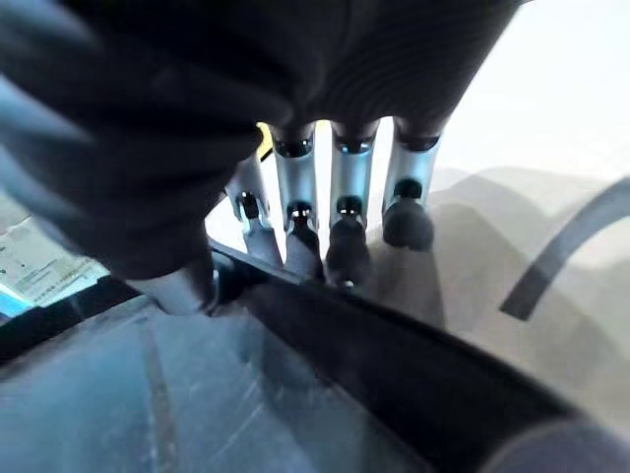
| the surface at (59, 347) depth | 14.2cm |
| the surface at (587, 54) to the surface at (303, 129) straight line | 15.1cm |
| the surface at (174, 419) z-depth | 9.9cm |
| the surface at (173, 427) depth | 9.7cm |
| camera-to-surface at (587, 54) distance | 14.6cm |
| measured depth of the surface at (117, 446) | 9.9cm |
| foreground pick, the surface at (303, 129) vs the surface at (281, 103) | the surface at (281, 103) |
